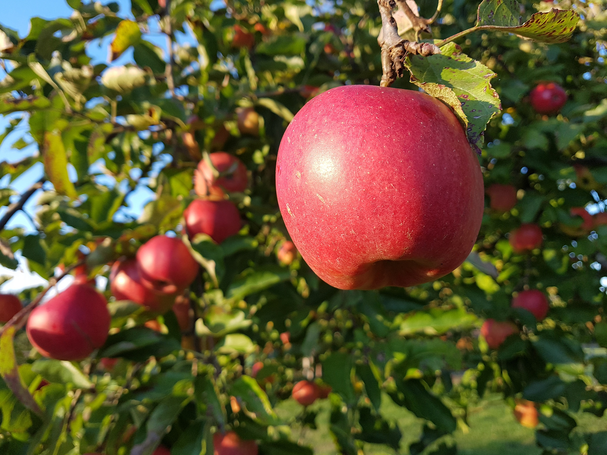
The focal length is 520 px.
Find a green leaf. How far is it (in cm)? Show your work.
Pixel: (460, 85)
Edge pixels: (430, 56), (488, 119)
Size in the image = √((488 − 430)² + (119 − 56)²) = 86 px
Real size ≈ 3.2 cm
Distance = focal length × real size / size in the image = 520 × 3.2 / 86 = 19.3 cm
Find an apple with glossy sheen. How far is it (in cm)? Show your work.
Pixel: (378, 187)
Edge pixels: (298, 113), (460, 264)
Size in the image = √((460 − 298)² + (264 − 113)²) = 221 px
Real size ≈ 8.5 cm
Distance = focal length × real size / size in the image = 520 × 8.5 / 221 = 20.0 cm
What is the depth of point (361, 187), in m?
0.20
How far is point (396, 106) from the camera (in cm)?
20.1
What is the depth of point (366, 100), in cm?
20.4
